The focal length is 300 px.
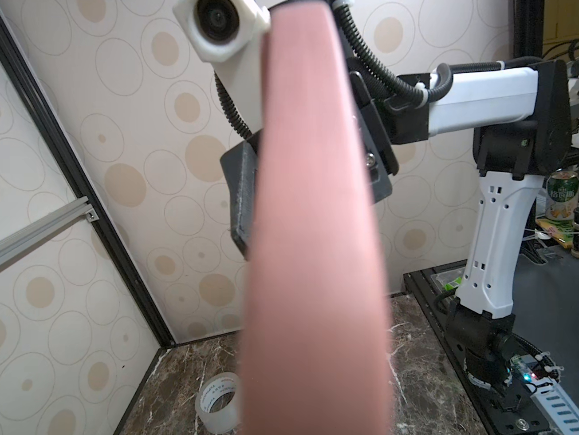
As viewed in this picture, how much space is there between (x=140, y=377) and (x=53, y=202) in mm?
467

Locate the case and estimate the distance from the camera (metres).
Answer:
(310, 237), 0.054 metres

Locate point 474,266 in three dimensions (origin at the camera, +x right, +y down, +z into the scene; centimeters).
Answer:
(27.6, 6.9, 44.2)

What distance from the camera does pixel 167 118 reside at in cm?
68.8

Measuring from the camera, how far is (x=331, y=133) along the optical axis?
0.212ft

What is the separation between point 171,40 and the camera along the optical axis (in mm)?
631

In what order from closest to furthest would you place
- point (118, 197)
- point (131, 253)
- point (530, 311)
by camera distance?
1. point (530, 311)
2. point (118, 197)
3. point (131, 253)

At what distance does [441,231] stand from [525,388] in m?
0.369

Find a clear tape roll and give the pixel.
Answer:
(218, 403)

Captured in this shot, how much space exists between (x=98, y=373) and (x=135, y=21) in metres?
0.721

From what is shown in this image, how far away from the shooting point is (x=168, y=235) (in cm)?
79.5

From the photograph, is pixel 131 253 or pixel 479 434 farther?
pixel 131 253

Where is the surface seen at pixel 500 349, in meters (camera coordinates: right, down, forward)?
(0.308, 0.180, 0.428)

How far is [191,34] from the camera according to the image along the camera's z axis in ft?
0.491

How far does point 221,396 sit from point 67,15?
809 mm

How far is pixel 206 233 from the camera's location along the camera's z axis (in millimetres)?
787

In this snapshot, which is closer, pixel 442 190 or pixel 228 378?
pixel 228 378

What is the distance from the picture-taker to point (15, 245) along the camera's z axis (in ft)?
1.798

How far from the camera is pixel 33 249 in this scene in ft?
1.990
